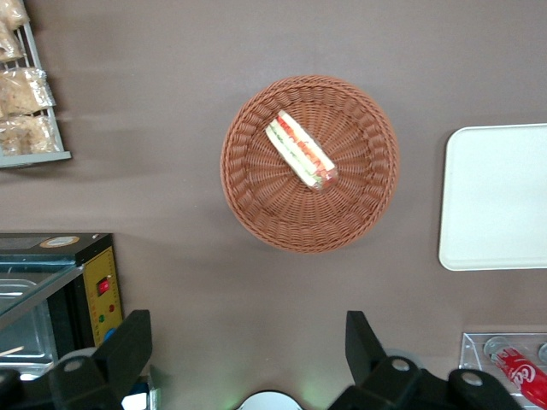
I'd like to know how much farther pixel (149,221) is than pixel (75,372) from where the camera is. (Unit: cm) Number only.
54
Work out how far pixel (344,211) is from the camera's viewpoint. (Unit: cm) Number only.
60
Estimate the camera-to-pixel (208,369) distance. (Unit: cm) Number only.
71
